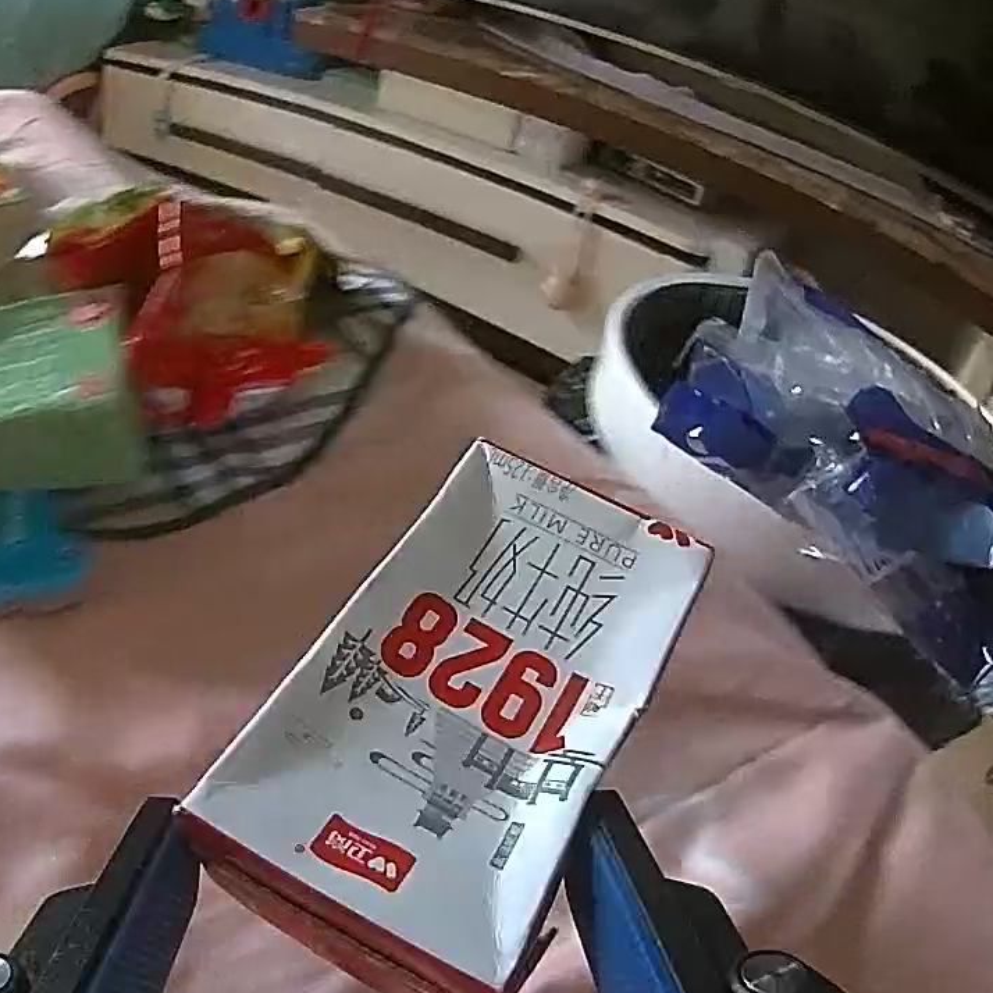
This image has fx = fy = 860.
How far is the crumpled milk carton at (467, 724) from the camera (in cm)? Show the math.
Physical size: about 4.4 cm
Edges: (318, 640), (590, 794)
Apparent size = sqrt((590 - 318)^2 + (794 - 640)^2) = 313 px
Depth = focal length * physical size / apparent size = 860 * 4.4 / 313 = 12.1 cm
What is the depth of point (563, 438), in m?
0.269
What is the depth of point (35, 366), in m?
0.201
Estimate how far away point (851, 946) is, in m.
0.163
